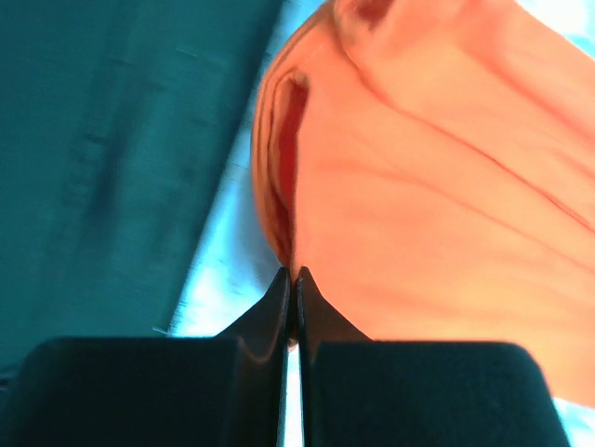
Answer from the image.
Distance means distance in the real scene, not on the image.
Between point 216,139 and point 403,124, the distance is 4.1 inches.
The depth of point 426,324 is 9.4 inches.
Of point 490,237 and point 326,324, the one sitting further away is point 490,237.
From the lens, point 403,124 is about 8.1 inches away.
